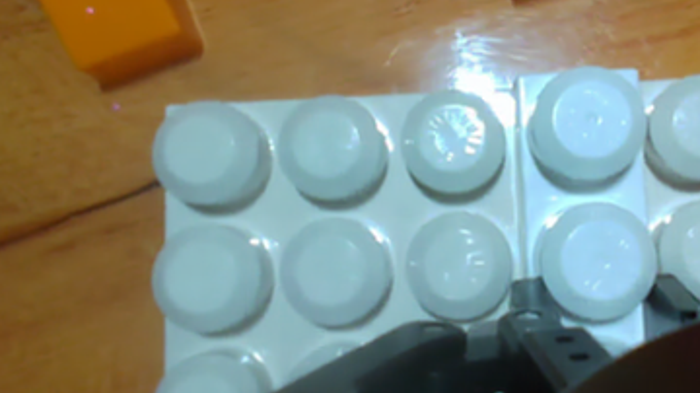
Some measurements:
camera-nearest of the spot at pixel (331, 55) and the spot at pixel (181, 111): the spot at pixel (181, 111)
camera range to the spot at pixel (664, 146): 192 mm
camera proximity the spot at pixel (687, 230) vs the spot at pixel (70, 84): the spot at pixel (687, 230)
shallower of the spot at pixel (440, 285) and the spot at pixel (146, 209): the spot at pixel (440, 285)
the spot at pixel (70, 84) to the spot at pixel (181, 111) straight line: 85 mm
